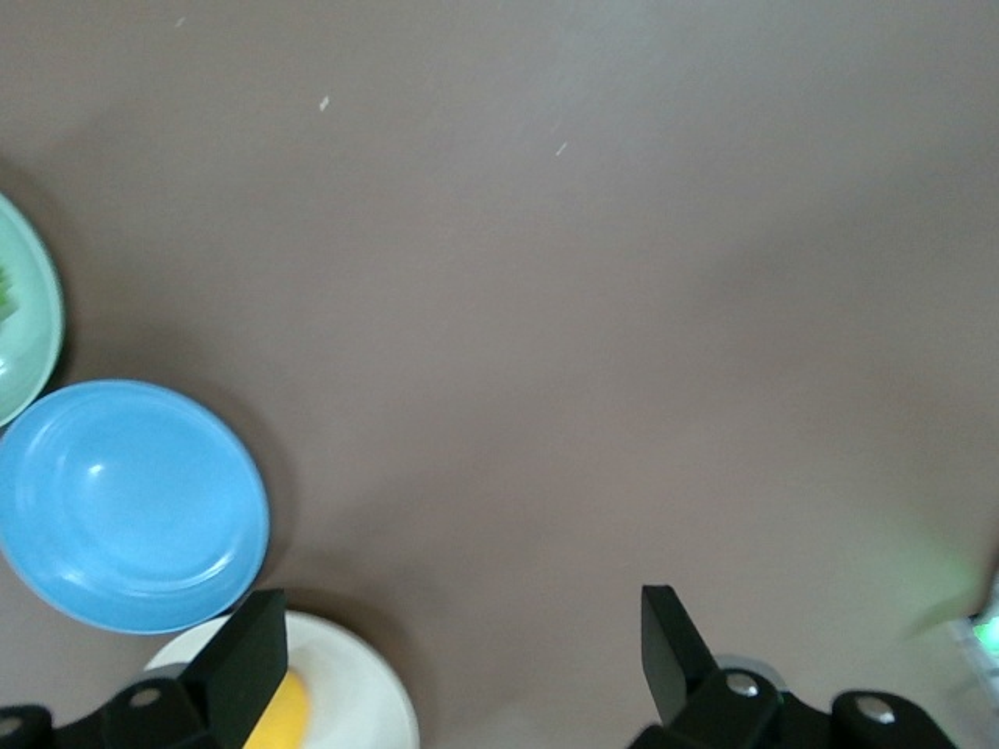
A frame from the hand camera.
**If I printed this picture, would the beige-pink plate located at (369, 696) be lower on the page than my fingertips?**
yes

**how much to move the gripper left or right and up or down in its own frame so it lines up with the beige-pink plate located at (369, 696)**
3.6 in left, then 8.9 in down

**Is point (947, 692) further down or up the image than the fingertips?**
down

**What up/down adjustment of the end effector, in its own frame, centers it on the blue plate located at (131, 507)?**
2.7 in down

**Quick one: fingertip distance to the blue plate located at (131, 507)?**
15.3 in

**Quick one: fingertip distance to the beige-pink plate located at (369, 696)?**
14.8 in

